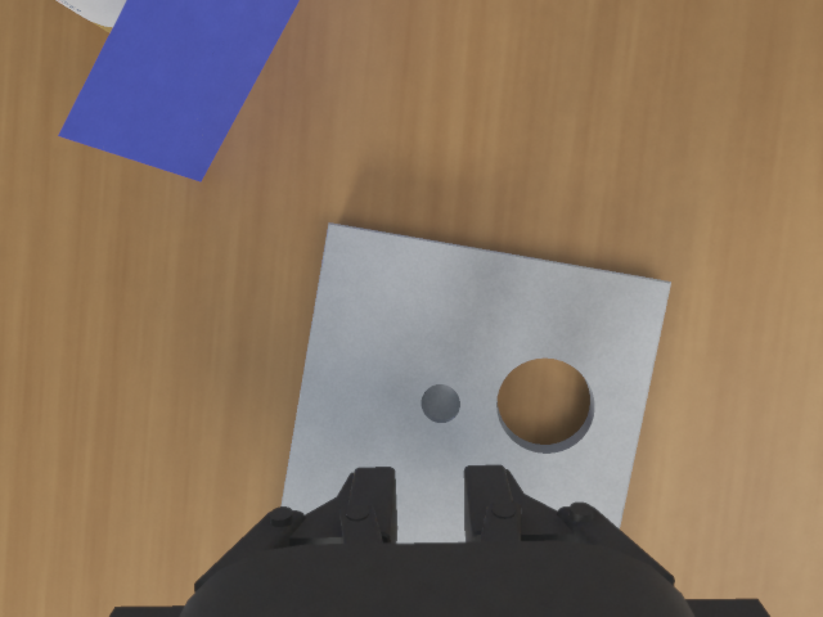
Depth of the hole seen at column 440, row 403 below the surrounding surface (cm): 0.4
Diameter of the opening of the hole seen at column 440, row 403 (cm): 1.0
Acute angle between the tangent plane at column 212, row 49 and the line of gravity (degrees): 0
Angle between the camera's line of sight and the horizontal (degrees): 81
